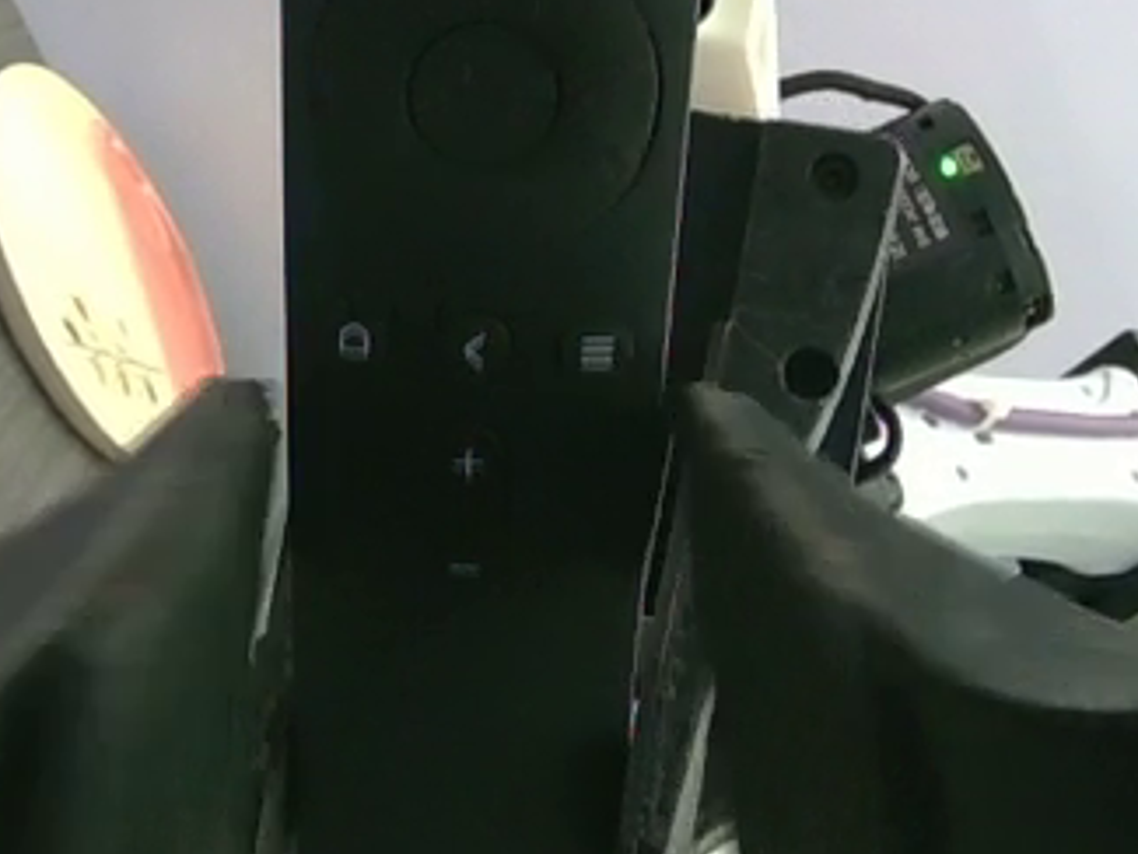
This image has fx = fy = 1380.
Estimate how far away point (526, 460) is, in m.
0.14
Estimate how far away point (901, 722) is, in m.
0.07
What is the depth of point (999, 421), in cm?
43.2
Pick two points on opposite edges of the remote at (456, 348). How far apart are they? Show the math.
Physical size: about 3.7 cm
Endpoints: (288, 348), (663, 348)
Apparent size = 663 - 288 = 375 px
